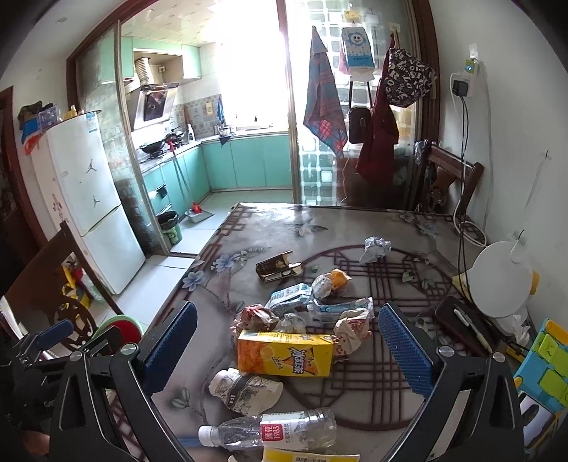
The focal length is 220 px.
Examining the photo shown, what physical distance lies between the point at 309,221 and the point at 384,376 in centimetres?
47.1

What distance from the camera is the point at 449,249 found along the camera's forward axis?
48.0cm

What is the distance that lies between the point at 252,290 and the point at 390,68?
983 millimetres

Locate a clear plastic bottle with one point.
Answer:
(269, 431)

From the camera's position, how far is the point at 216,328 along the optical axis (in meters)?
0.367

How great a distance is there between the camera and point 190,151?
2330 millimetres

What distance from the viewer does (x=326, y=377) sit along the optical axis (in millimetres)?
280

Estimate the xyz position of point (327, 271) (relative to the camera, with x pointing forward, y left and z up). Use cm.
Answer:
(47.0, -9.4, -6.9)

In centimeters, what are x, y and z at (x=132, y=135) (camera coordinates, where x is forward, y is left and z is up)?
(188.7, 177.0, 122.3)

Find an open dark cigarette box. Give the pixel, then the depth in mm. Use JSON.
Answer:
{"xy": [279, 269], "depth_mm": 468}

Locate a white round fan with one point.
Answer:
[501,284]

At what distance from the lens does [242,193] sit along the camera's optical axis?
2.750 meters

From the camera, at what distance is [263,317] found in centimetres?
30.9

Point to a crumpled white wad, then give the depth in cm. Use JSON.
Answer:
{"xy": [376, 248], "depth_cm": 45.8}

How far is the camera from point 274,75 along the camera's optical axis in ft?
7.502

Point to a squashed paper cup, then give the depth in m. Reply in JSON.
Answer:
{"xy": [245, 389], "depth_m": 0.248}

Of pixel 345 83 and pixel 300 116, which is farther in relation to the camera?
pixel 300 116

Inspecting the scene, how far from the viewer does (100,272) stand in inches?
48.69

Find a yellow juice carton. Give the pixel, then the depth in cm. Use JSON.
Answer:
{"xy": [285, 357], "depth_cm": 26.6}

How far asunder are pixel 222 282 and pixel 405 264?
0.426m

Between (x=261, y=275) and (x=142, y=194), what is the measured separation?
5.130 feet

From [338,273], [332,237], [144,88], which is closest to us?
[338,273]

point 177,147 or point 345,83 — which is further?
point 177,147
